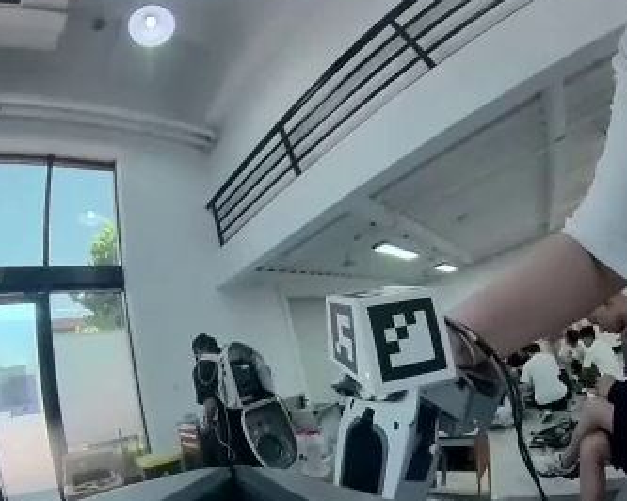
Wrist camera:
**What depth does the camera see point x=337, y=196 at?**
I'd say 10.0 feet.

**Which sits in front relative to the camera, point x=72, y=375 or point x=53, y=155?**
Point x=72, y=375 sits closer.

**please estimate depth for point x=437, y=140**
Close to 8.2 feet.

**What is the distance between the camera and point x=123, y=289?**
Point x=123, y=289 sits about 10.8 feet away.

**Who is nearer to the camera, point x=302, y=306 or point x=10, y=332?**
Point x=10, y=332, I think.

